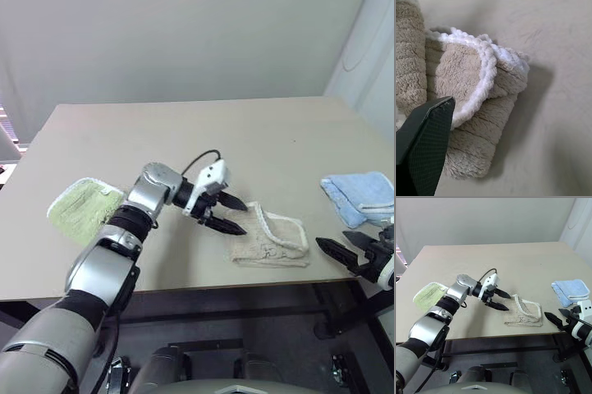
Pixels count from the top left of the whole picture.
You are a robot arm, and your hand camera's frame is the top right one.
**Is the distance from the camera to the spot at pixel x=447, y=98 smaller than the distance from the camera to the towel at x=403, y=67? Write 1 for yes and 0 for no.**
1

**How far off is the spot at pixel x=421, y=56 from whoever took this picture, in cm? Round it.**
16

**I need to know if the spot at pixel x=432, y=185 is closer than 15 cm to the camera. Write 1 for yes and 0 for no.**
1

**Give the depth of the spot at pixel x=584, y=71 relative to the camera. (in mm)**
173

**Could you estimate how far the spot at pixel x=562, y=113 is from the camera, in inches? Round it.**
6

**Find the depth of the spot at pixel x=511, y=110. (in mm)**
159

